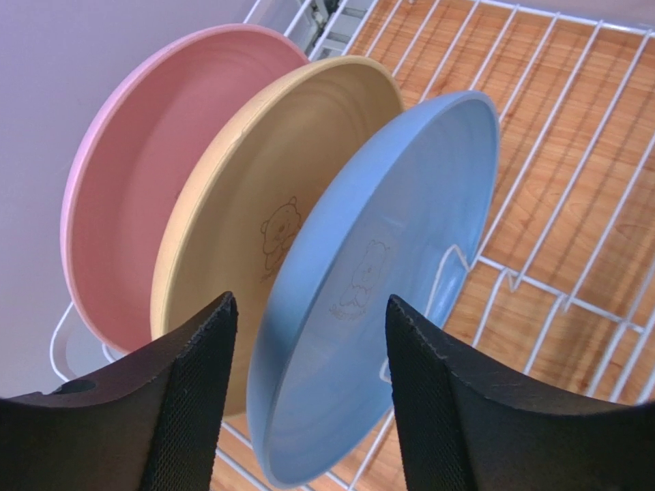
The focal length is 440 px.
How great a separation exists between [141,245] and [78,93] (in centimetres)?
13.5

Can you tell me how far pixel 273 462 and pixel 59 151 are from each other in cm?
25.0

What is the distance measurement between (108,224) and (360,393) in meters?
0.150

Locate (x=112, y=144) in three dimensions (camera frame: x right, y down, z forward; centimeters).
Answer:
(-9.0, -4.2, 18.1)

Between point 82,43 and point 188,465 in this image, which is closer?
point 188,465

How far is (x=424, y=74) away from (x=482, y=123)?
19.3 cm

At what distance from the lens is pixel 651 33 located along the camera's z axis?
321 mm

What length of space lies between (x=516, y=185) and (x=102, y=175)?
27.0cm

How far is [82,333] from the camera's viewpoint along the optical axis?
1.168 ft

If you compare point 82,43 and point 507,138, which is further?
point 507,138

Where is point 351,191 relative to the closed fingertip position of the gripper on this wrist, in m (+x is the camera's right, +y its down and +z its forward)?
(0.013, -0.037, -0.011)

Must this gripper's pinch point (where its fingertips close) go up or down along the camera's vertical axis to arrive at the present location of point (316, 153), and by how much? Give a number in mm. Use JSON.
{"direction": "up", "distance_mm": 67}

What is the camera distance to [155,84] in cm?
18.8

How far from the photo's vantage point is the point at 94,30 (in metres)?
0.282

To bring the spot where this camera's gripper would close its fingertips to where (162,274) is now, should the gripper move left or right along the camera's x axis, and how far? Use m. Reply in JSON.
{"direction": "left", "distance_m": 0.053}

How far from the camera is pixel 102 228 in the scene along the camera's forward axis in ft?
0.645

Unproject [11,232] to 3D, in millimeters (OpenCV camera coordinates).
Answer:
(-210, -9, 285)

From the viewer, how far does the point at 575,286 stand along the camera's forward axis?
0.966 ft

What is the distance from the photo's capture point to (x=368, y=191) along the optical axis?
0.136m

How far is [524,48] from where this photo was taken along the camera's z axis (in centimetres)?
35.1

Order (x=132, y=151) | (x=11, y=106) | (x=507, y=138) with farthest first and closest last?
(x=507, y=138) → (x=11, y=106) → (x=132, y=151)

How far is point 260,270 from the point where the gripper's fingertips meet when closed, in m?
0.084

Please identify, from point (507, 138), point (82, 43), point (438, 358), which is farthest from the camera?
point (507, 138)

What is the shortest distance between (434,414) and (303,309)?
0.176ft

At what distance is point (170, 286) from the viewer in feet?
0.503

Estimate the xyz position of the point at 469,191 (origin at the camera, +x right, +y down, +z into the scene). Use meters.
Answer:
(0.074, -0.029, 0.236)

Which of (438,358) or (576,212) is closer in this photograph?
(438,358)
